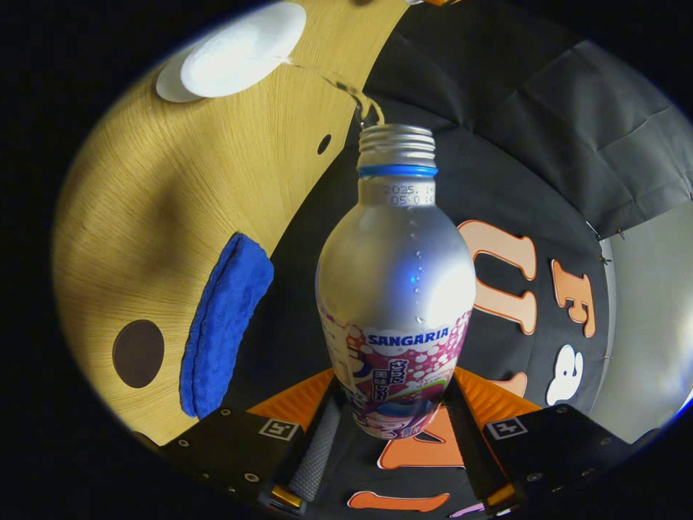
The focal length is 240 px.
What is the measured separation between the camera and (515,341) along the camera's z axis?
419 millimetres

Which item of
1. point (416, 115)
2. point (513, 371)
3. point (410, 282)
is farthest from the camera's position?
point (416, 115)

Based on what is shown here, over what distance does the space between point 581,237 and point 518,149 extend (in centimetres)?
58.2

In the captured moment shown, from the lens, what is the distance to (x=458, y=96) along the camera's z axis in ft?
1.52

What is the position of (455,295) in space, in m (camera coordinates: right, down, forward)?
(0.032, 0.012, 0.062)

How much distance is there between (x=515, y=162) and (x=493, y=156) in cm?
8.5

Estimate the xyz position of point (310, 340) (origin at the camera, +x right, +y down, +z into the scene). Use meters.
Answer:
(-0.077, 0.179, 0.430)

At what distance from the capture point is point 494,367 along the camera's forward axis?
1.288 ft

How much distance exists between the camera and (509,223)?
514 mm

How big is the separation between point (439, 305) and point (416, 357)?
0.072 ft

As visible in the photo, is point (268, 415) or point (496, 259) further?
point (496, 259)

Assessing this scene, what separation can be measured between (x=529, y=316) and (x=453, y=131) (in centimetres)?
61.9

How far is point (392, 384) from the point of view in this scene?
7.4cm

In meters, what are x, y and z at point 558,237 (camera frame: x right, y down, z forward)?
(0.734, -0.099, 0.552)

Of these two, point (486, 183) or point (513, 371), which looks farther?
point (486, 183)

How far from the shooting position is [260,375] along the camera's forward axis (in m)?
0.40

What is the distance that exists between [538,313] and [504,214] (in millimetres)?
336

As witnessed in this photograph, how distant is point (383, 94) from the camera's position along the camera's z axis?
0.51 m

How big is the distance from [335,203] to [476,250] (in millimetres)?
365

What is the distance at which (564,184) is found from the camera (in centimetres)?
50.3

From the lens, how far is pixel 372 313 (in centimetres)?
6.2

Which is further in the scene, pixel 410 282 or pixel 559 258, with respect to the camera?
pixel 559 258

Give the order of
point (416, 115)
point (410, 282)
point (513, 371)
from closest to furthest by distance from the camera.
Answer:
point (410, 282), point (513, 371), point (416, 115)
